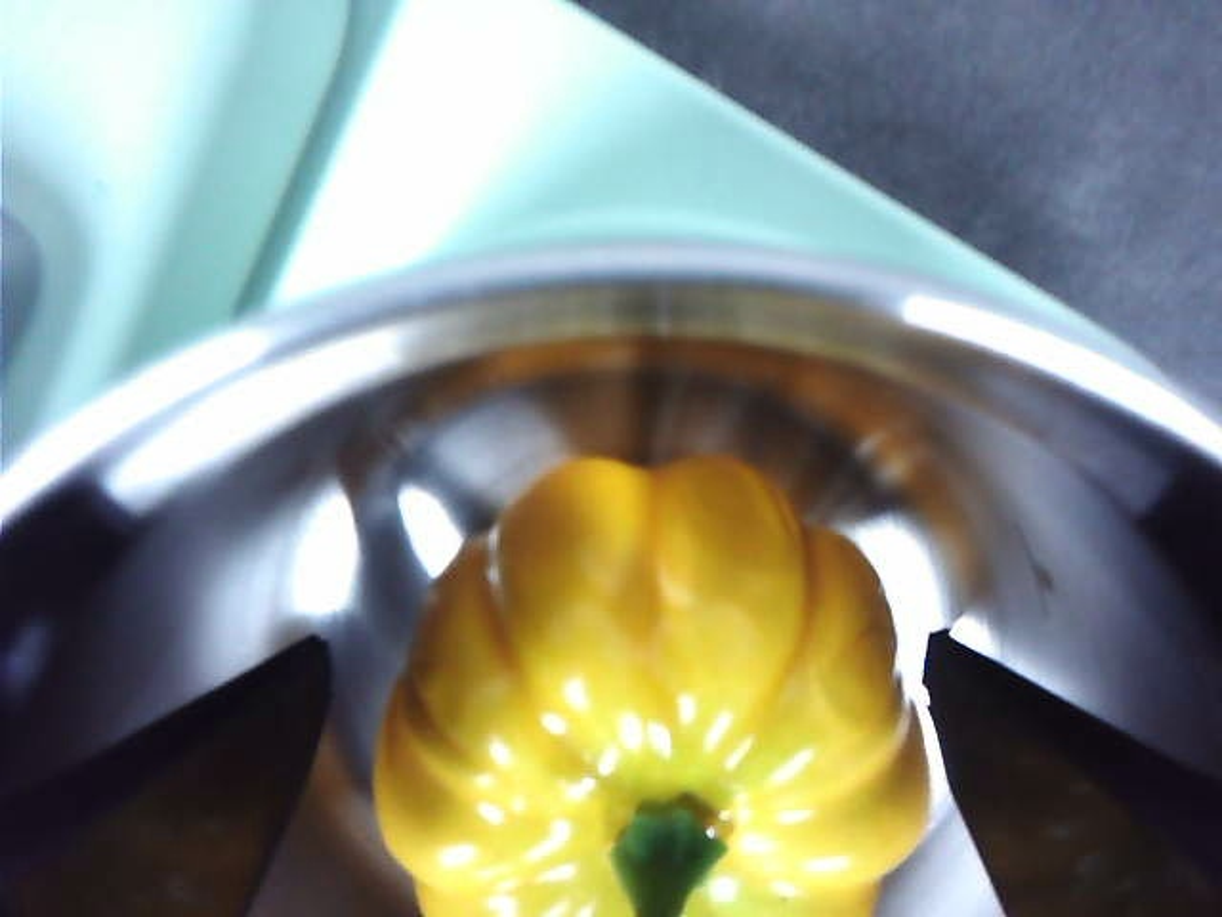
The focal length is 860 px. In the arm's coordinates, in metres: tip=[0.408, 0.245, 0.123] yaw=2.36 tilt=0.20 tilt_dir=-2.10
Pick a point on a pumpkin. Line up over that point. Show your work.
Pumpkin: at (659, 717)
Where the gripper would land: (633, 662)
Gap right in the image ~ 0.003 m
Gap up in the image ~ 0.004 m
Image right, in the arm's axes = (cos(yaw), sin(yaw)) = (cos(2.36), sin(2.36)) = (-0.710, 0.704)
Image up, in the arm's axes = (-sin(yaw), cos(yaw)) = (-0.704, -0.710)
Move = gap right * image right + gap up * image up = 0.003 * (-0.710, 0.704) + 0.004 * (-0.704, -0.710) = (-0.005, -0.001) m
Target = tip + move = (0.408, 0.245) + (-0.005, -0.001) = (0.403, 0.244) m
Length of the move = sqrt((-0.005)**2 + (-0.001)**2) = 0.005 m
Lined up to begin with (within 0.02 m)? 0.005 < 0.02, so yes
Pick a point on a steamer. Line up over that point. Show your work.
Steamer: at (631, 365)
Where the gripper would land: (633, 662)
Gap right in the image ~ -0.003 m
Gap up in the image ~ 0.039 m
Image right, in the arm's axes = (cos(yaw), sin(yaw)) = (cos(2.36), sin(2.36)) = (-0.710, 0.704)
Image up, in the arm's axes = (-sin(yaw), cos(yaw)) = (-0.704, -0.710)
Move = gap right * image right + gap up * image up = -0.003 * (-0.710, 0.704) + 0.039 * (-0.704, -0.710) = (-0.025, -0.030) m
Target = tip + move = (0.408, 0.245) + (-0.025, -0.030) = (0.383, 0.215) m
Length of the move = sqrt((-0.025)**2 + (-0.030)**2) = 0.039 m
Lined up to begin with (within 0.02 m)? 0.039 >= 0.02, so no
